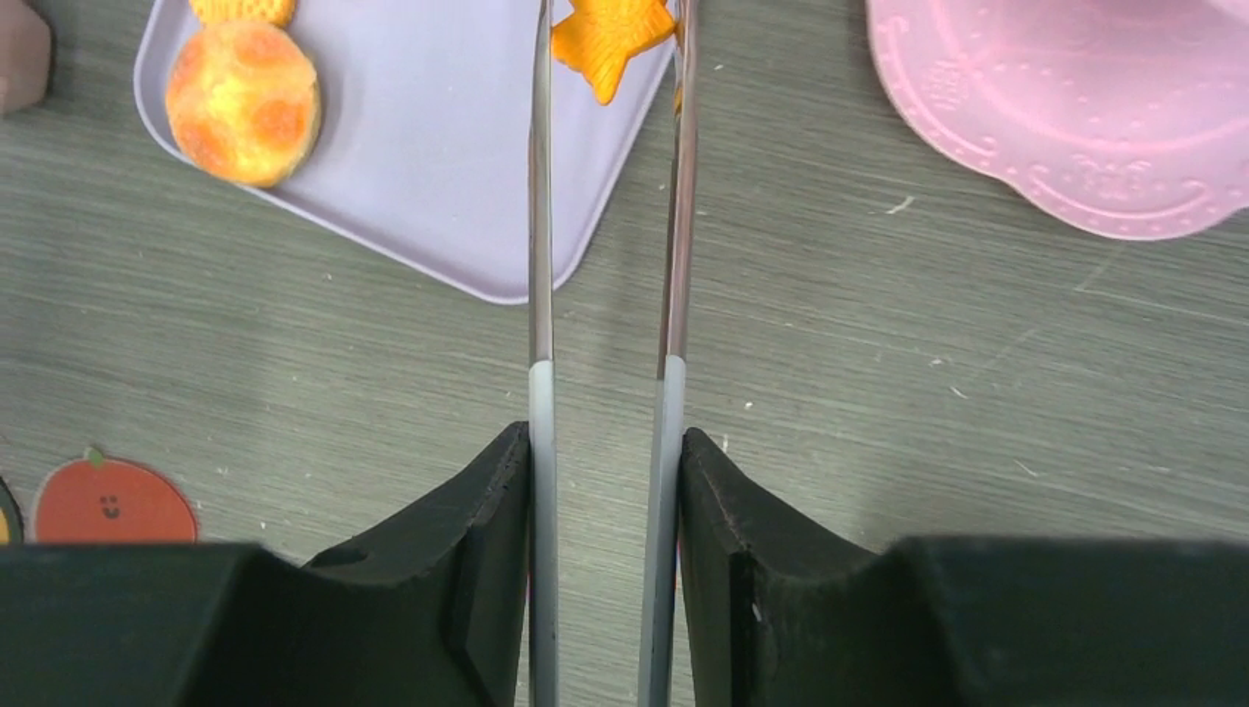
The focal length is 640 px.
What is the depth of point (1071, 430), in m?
0.289
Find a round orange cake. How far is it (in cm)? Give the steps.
Pixel: (243, 96)
Edges: (169, 86), (320, 116)
Span in the image = sqrt((320 - 169)**2 + (116 - 86)**2) = 154 px
True span ~ 6.2 cm
Distance from the camera = focal length * true span / span in the image = 640 * 6.2 / 154 = 25.8 cm
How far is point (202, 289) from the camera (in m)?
0.309
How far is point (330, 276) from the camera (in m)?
0.304
